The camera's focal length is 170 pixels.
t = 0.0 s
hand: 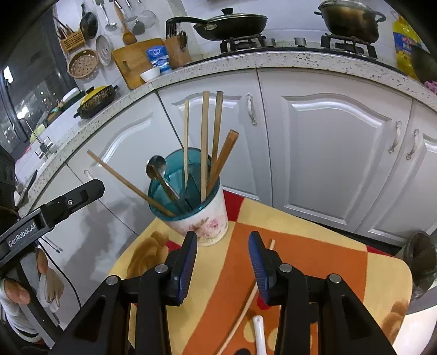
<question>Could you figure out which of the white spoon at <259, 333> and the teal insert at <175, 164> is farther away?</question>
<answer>The teal insert</answer>
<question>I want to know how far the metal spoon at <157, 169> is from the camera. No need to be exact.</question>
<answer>27 cm</answer>
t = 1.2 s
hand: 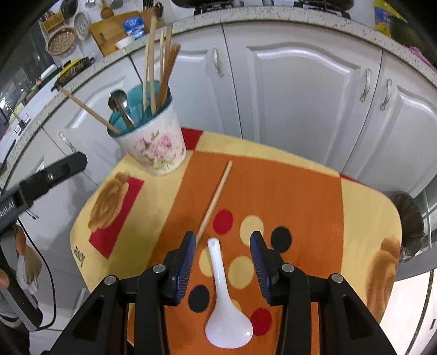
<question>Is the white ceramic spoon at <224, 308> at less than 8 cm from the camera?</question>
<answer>Nope</answer>
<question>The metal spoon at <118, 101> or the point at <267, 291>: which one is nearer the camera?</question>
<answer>The point at <267, 291></answer>
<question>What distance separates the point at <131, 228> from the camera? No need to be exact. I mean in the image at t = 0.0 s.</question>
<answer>68 cm</answer>
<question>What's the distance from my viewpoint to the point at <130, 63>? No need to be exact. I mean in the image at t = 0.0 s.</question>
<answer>60 cm</answer>
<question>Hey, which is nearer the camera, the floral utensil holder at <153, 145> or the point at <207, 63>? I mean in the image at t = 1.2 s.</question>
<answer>The floral utensil holder at <153, 145></answer>
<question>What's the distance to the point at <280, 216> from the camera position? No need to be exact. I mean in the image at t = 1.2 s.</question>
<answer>21 cm</answer>
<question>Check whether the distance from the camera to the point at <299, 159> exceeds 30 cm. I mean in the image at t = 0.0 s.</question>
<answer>Yep</answer>
